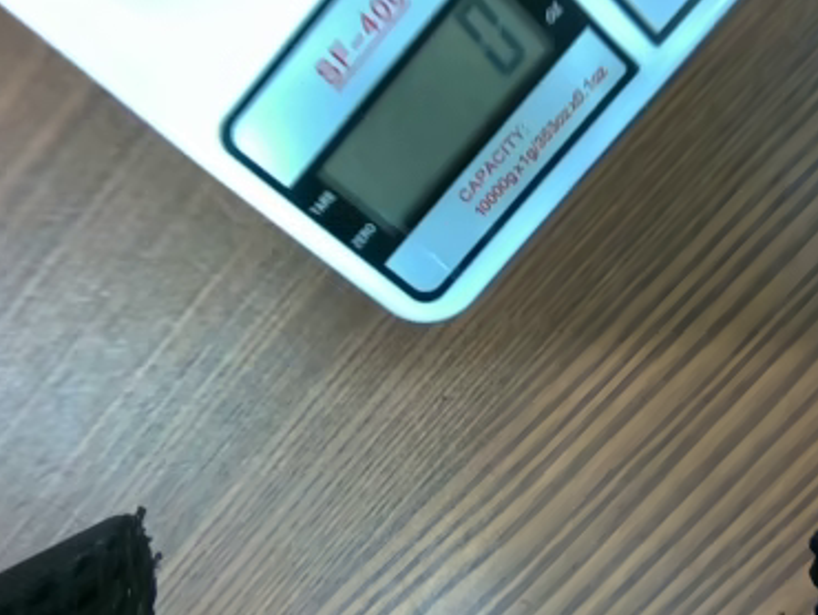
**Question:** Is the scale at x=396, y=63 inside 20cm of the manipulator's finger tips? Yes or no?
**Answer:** yes

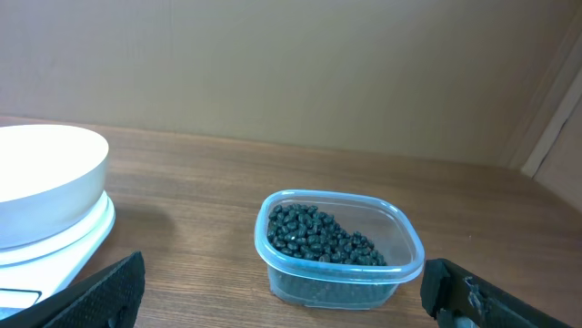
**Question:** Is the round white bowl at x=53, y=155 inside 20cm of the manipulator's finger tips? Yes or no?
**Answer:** no

